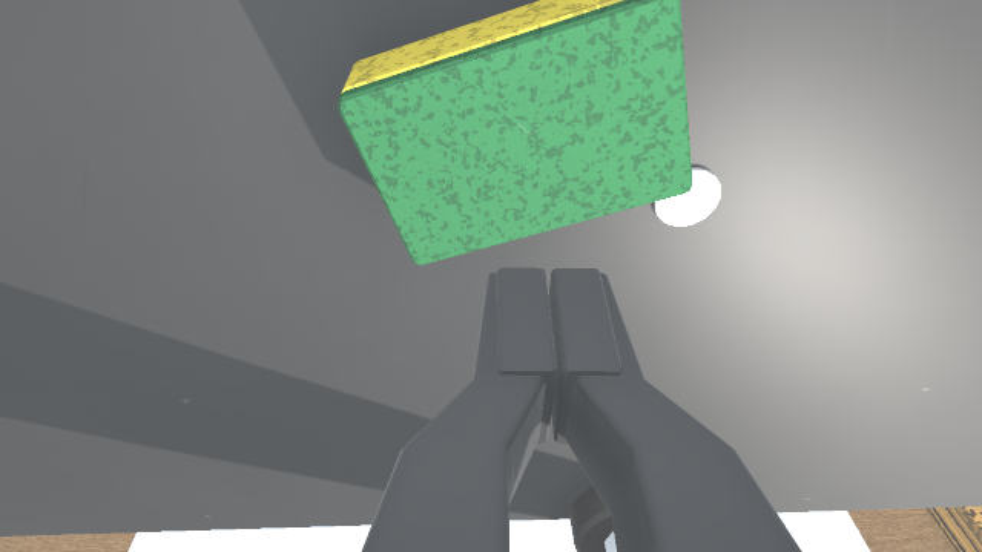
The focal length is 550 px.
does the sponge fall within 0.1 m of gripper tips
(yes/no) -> Yes.
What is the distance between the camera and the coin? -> 0.200 m.
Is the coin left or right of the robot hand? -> Right.
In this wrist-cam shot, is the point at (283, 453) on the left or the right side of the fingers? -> Left.
